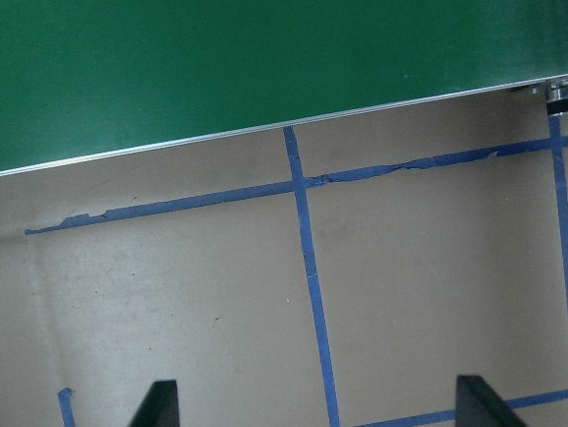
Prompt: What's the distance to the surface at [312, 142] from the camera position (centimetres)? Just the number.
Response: 41.5

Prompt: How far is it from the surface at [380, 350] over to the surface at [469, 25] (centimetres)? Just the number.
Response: 28.8

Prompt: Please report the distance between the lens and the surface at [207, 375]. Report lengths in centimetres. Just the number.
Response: 43.0

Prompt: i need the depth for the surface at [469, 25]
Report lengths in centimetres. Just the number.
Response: 33.9

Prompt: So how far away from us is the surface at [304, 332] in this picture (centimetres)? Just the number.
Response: 43.0

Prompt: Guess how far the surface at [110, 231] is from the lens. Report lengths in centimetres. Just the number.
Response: 41.6

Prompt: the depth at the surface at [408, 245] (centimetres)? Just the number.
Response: 42.6

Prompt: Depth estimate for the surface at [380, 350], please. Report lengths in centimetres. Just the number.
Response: 43.3

